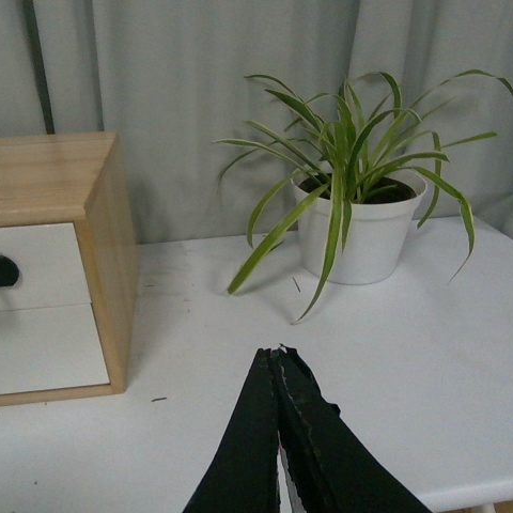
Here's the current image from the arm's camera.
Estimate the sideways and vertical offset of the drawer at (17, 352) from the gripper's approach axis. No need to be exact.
Move 20cm to the left and 20cm down.
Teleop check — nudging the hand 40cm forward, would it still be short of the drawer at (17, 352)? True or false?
false
